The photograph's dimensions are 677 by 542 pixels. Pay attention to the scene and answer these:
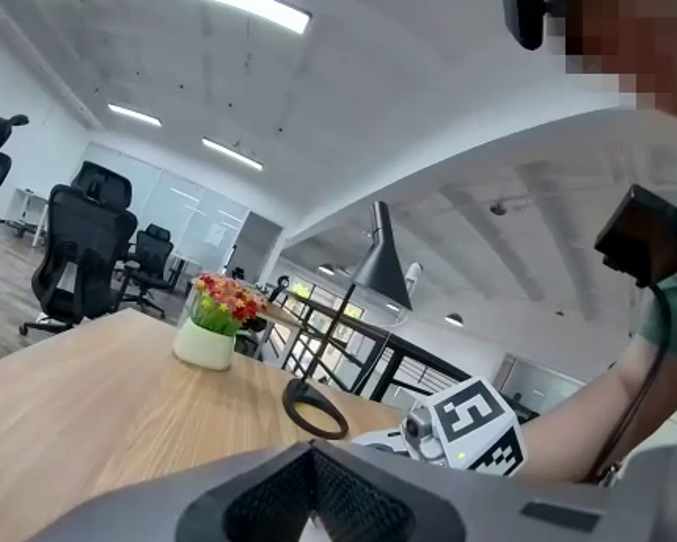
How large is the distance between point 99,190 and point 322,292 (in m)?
8.251

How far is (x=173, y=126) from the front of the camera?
14.846 ft

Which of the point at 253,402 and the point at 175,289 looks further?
the point at 175,289

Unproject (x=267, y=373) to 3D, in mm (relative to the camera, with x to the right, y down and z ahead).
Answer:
(-180, 261, 551)

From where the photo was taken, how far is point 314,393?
0.513 metres

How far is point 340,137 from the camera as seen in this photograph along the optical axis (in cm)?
395.8

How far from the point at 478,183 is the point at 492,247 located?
72.90 inches

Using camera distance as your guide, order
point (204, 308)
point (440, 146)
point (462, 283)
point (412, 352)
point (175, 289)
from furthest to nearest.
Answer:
point (462, 283), point (175, 289), point (440, 146), point (412, 352), point (204, 308)

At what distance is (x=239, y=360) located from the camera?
0.539m

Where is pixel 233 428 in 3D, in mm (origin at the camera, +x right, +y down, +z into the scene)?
(-148, 221, 267)

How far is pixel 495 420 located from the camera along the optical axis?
0.141m

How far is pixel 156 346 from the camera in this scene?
0.374 m

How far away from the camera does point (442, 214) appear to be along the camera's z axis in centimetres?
469.8

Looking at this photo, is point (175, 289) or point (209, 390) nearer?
point (209, 390)

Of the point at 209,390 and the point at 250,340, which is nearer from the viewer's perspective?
the point at 209,390

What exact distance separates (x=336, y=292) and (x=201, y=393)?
893.0cm

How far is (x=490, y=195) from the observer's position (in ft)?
11.573

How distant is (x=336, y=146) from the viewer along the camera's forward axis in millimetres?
4226

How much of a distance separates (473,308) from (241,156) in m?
7.264

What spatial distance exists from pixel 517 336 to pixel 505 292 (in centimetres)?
123.3

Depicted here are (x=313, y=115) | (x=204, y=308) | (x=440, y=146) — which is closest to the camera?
(x=204, y=308)

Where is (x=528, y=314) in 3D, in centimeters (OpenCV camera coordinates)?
(512.9, 93.2, 554.5)

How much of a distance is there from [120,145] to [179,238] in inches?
109.71
